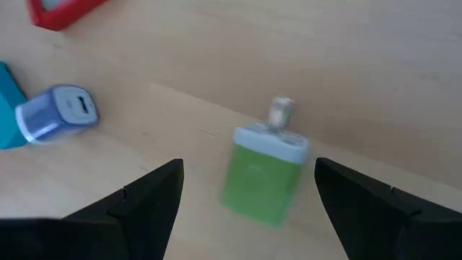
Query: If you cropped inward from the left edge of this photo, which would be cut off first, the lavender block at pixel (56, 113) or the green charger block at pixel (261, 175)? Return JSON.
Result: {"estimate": "the lavender block"}
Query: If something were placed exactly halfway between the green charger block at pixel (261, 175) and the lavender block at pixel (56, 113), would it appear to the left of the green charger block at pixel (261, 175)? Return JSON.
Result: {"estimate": "yes"}
